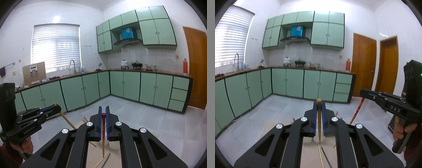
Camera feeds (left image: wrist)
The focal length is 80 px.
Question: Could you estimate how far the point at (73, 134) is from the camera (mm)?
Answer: 66 mm.

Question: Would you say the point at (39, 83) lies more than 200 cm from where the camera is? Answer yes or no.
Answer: No.

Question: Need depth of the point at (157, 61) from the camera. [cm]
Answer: 157.6 cm.

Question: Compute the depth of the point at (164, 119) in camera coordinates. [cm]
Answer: 100.7 cm.

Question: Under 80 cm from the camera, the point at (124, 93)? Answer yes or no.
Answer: No.

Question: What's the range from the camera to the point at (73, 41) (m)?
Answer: 1.823 m.

